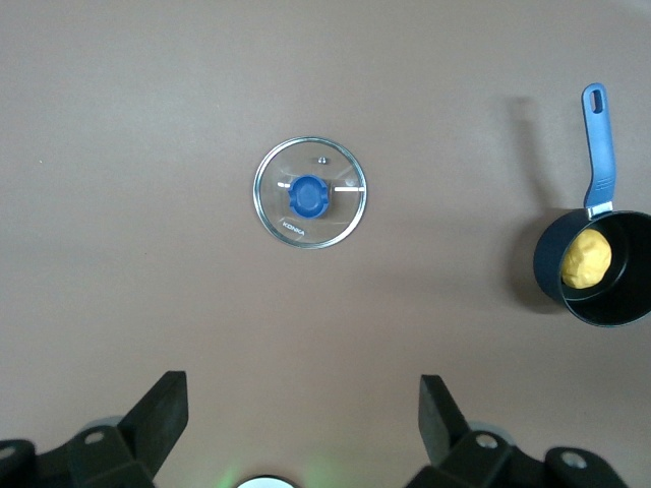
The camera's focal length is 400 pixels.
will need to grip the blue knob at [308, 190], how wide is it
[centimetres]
roughly 5.3 centimetres
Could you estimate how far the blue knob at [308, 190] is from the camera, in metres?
Looks like 0.553 metres.
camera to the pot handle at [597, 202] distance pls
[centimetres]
Roughly 54.0 centimetres from the viewpoint.
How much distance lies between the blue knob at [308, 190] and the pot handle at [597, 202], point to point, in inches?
My estimate is 15.7 inches.
